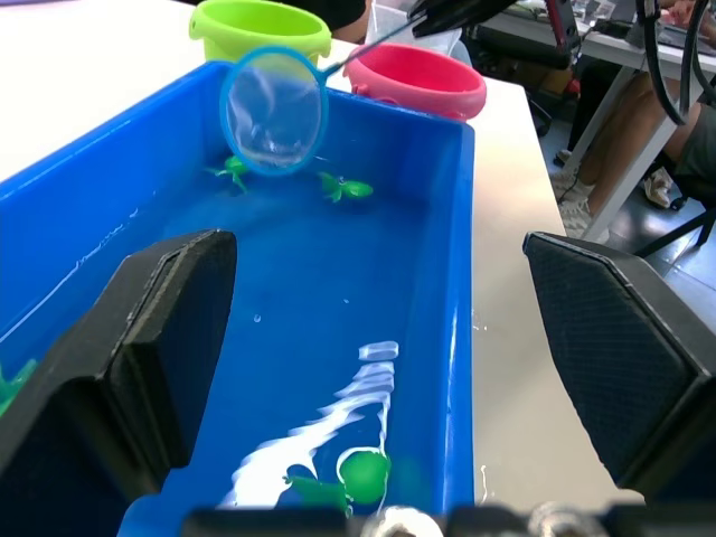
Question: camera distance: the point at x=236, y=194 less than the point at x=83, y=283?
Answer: No

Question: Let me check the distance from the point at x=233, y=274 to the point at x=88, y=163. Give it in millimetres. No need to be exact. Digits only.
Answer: 160

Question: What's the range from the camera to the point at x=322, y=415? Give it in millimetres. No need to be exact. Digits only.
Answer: 188

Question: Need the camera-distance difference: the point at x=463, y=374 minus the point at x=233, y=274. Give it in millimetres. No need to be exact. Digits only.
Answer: 46

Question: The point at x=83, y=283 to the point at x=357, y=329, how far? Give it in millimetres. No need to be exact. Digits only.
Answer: 139

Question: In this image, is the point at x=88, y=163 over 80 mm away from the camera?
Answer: Yes

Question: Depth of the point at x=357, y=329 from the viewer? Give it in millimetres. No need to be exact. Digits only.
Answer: 228

